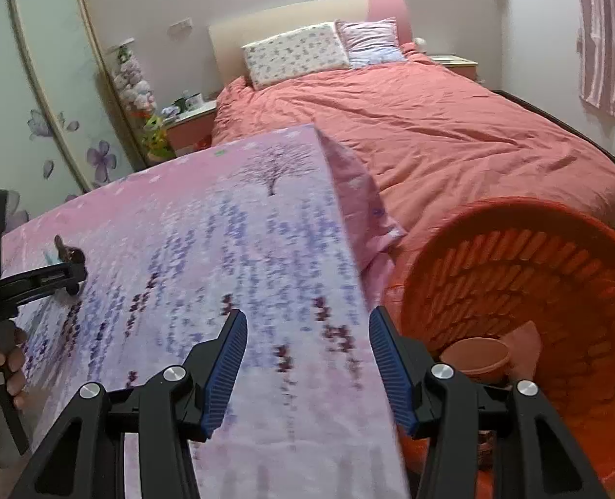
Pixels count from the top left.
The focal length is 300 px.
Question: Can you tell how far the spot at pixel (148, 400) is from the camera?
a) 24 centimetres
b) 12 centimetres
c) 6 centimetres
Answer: c

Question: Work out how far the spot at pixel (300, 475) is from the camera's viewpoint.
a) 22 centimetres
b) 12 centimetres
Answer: b

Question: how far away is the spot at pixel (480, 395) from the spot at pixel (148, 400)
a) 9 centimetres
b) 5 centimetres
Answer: a

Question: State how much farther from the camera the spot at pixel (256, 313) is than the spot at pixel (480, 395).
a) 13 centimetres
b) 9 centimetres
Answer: a

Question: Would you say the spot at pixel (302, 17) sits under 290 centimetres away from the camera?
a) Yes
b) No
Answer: a

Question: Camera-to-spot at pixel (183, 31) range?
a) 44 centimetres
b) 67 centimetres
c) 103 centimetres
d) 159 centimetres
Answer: d

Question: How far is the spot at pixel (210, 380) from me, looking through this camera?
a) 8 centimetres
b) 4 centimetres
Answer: a

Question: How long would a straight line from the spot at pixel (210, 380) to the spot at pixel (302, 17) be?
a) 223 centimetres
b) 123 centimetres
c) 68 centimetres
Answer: a

